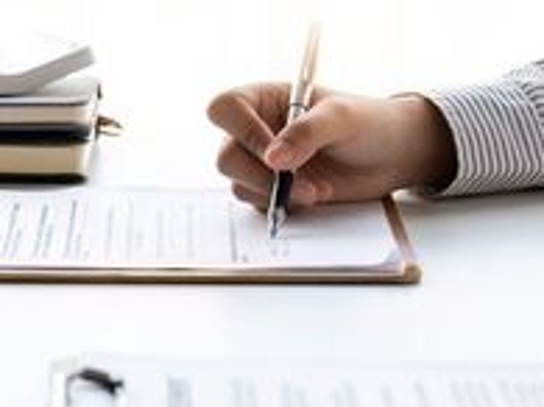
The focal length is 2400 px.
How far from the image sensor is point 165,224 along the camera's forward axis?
1570 mm

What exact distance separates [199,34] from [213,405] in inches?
80.2

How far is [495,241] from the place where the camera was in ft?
5.16

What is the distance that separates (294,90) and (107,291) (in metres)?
0.30

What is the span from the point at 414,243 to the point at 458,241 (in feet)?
0.10

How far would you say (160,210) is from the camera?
63.3 inches

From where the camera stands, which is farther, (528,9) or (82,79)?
(528,9)

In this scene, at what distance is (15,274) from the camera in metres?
1.44

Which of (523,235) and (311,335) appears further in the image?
(523,235)

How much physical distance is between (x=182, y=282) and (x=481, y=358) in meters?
0.22

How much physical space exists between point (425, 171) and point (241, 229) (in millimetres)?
163

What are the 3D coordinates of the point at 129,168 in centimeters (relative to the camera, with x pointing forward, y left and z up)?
(175, 10, 3)

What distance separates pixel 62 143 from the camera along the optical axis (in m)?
1.68

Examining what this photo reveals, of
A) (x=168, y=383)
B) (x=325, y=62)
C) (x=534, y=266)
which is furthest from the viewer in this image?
(x=325, y=62)

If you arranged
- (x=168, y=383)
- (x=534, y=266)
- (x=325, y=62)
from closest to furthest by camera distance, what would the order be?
(x=168, y=383) → (x=534, y=266) → (x=325, y=62)

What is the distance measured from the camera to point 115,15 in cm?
317

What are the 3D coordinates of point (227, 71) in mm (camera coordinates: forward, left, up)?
(3190, 59, 176)

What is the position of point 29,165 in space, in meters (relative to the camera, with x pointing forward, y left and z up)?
(1.68, 0.17, 0.03)

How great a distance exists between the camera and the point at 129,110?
3.16 meters

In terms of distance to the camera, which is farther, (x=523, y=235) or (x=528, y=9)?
(x=528, y=9)

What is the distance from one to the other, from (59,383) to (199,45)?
202 centimetres

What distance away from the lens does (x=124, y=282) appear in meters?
1.44

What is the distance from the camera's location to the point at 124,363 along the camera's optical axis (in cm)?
124
